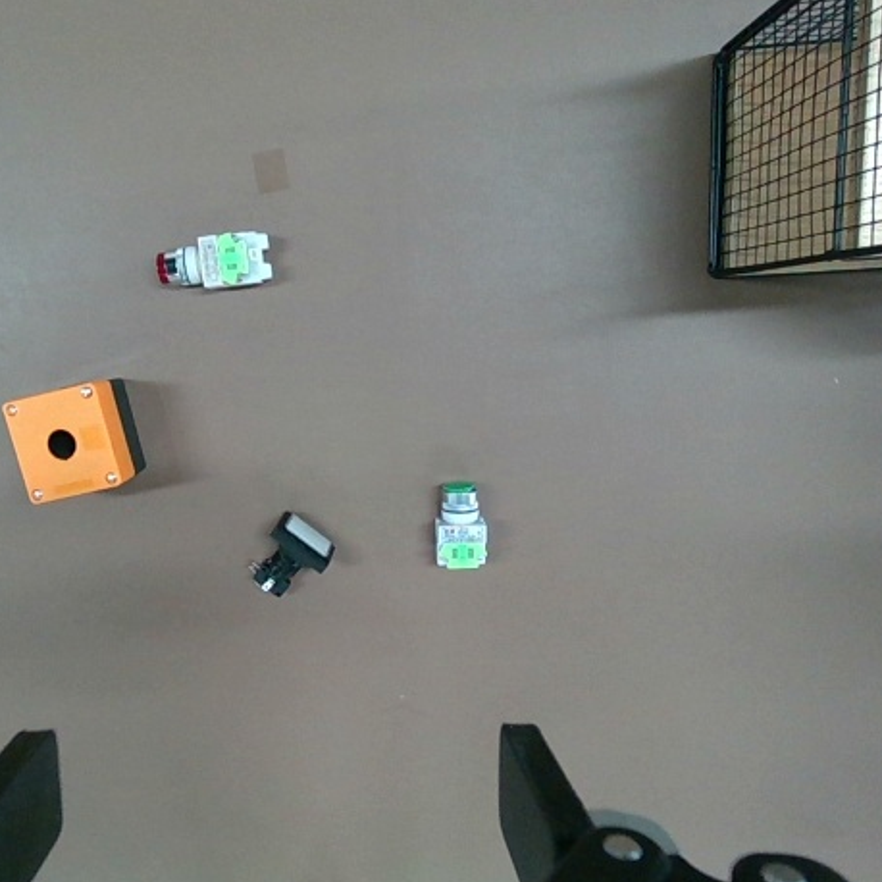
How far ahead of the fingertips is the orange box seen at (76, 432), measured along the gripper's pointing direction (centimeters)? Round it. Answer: 37 centimeters.
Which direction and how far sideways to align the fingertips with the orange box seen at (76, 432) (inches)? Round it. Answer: Left 7 inches.
